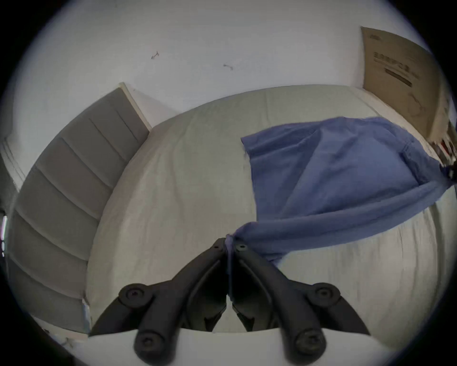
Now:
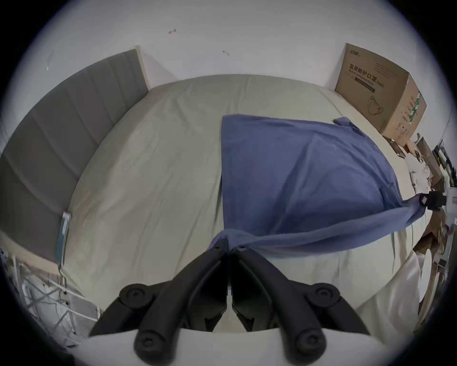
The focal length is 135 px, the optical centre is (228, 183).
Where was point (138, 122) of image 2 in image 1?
[130, 197]
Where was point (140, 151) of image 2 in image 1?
[132, 263]
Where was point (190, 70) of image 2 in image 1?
[191, 98]
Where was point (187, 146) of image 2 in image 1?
hidden
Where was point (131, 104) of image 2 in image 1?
[129, 157]
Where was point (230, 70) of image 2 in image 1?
[240, 88]
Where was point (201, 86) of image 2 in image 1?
[206, 121]
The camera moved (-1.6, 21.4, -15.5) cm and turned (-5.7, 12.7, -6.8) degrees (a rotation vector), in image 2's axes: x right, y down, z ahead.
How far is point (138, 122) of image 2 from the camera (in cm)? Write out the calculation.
Same point in image 1: (130, 197)
Lens distortion: too large to triangulate
Depth ≈ 42.5 cm
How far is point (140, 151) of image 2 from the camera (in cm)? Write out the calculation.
Same point in image 1: (132, 263)
Lens distortion: too large to triangulate
Depth ≈ 32.4 cm
